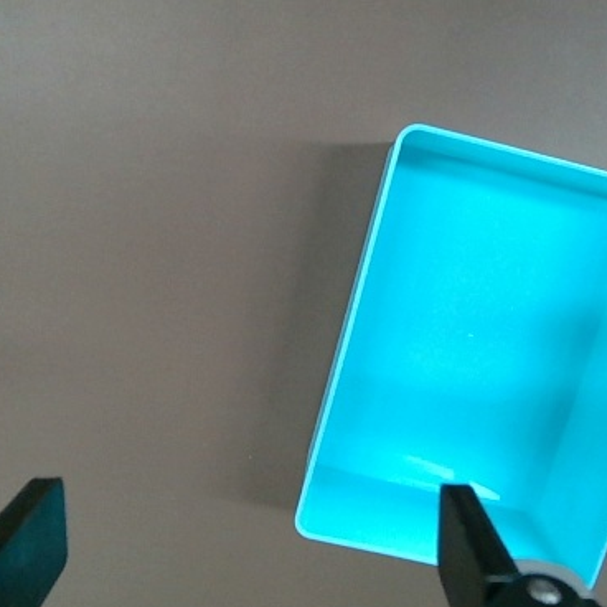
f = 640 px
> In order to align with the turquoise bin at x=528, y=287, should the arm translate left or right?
right
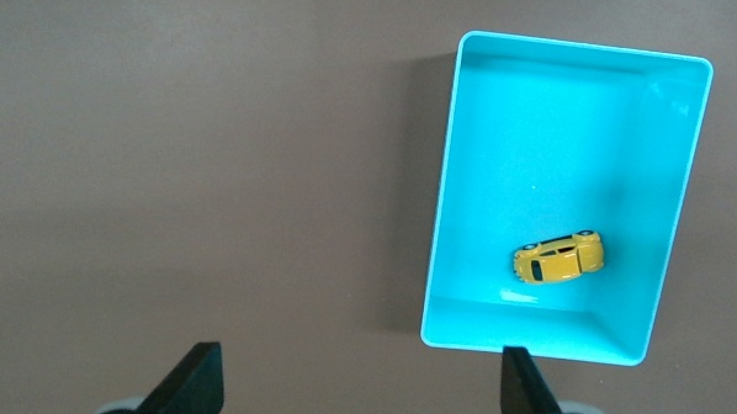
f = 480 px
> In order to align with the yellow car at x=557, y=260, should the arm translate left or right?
right
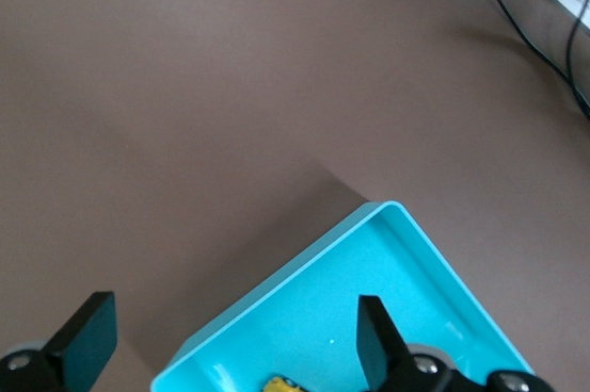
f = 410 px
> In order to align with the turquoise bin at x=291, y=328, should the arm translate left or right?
right
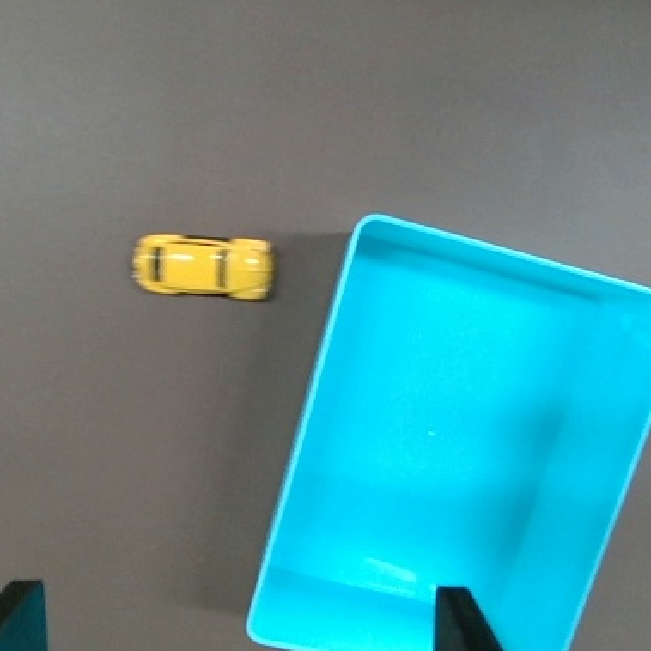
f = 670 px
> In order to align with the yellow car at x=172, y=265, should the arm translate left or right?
left
